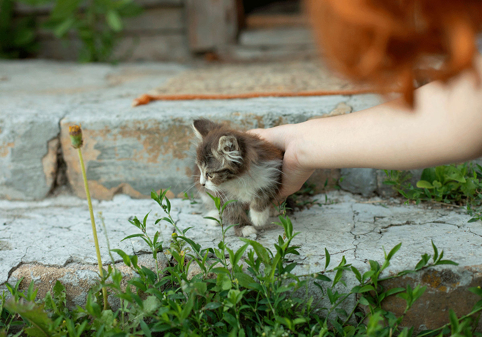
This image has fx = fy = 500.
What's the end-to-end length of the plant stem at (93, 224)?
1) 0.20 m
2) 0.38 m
1
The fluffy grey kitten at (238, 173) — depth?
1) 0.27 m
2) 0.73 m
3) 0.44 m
2
